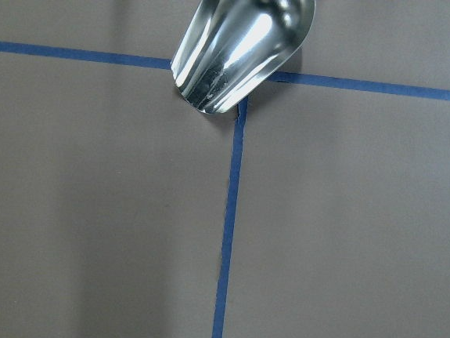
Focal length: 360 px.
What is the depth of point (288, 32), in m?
0.33
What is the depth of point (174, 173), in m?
0.36
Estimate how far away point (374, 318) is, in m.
0.36
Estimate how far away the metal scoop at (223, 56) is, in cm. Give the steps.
Actual size ≈ 10.8 cm
Endpoints: (174, 56), (289, 56)
Apparent size = 289 − 174 = 115 px
Distance from the camera = focal length × actual size / apparent size = 360 × 10.8 / 115 = 33.8 cm
